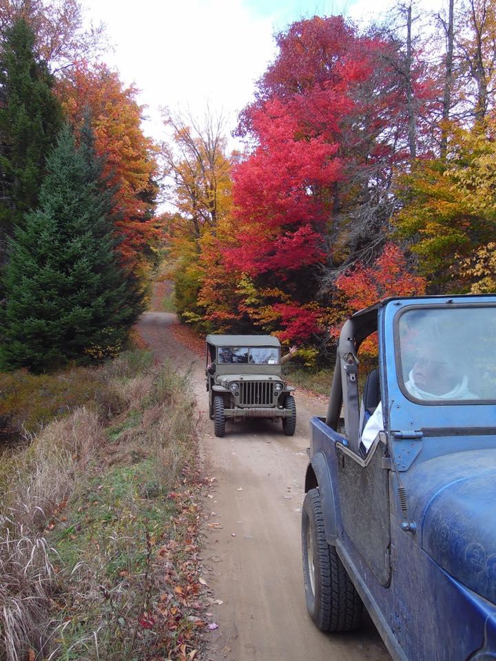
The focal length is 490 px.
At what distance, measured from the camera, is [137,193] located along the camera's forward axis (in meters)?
27.4

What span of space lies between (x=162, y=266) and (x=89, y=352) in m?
36.9

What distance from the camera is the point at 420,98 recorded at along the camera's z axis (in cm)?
1344

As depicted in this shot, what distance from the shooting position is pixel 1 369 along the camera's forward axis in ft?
53.4

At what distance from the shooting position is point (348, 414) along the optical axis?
2.99m

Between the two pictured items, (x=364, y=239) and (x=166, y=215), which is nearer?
(x=364, y=239)

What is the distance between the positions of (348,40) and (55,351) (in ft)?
53.8

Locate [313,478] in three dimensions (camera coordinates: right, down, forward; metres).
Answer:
(0.54, 1.22, 4.06)

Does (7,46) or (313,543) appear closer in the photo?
(313,543)

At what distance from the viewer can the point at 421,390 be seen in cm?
240

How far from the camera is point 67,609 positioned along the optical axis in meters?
3.20

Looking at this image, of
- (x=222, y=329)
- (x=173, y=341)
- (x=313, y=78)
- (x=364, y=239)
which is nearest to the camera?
(x=364, y=239)

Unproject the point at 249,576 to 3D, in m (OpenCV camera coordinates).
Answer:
(0.02, 2.20, 4.40)

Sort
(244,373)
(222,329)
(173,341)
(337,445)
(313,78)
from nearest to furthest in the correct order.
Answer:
(337,445) < (244,373) < (313,78) < (222,329) < (173,341)

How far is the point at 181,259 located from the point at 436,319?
33436 millimetres

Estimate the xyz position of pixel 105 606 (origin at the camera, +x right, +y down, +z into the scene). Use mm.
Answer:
(-920, 1776, 3176)

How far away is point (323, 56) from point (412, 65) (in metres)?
7.59

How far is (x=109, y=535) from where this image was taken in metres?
4.49

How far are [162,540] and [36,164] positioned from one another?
1870 centimetres

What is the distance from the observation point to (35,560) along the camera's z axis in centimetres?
347

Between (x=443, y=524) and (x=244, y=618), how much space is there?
2.69 metres

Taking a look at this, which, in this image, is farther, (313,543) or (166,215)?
(166,215)

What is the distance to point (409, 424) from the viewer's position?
2.27 meters
